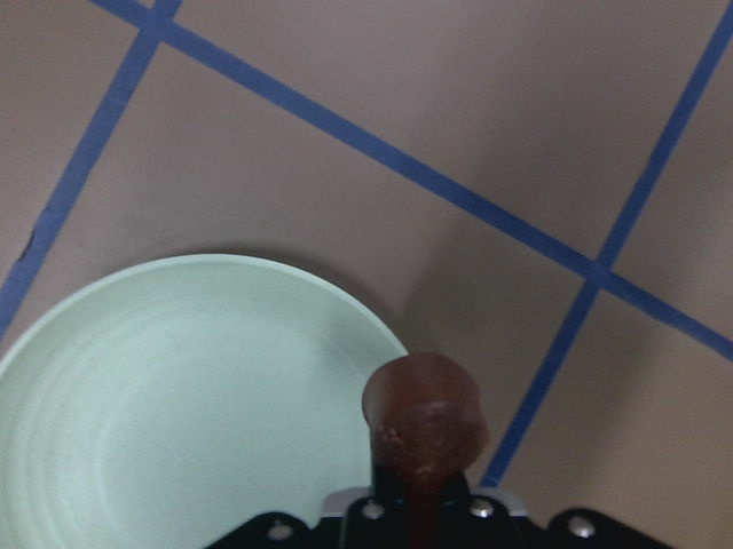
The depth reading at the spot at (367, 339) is 0.238 m.
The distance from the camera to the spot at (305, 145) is 0.244 m.
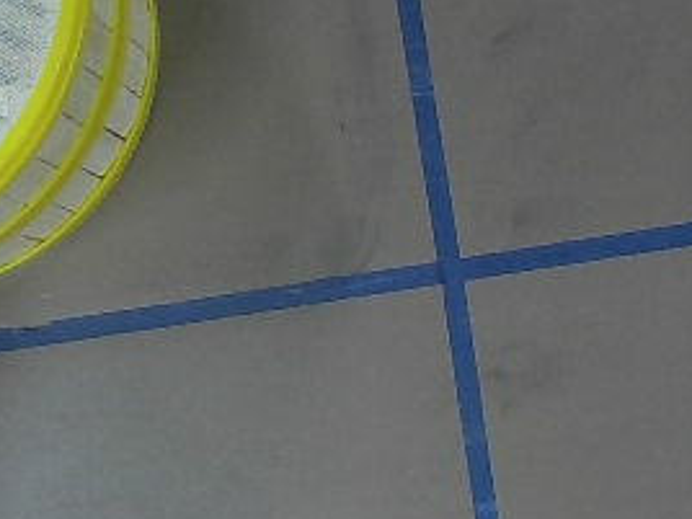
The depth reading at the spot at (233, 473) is 0.513 m.
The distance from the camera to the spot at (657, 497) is 0.505 m.
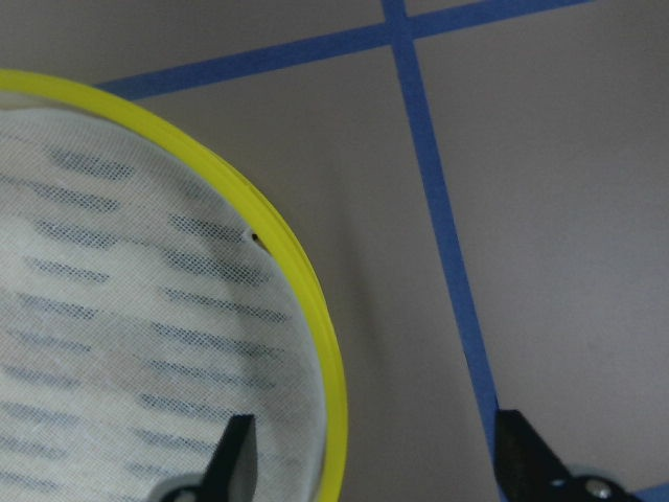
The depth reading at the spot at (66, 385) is 0.185 m.
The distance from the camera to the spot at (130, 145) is 0.176 m.
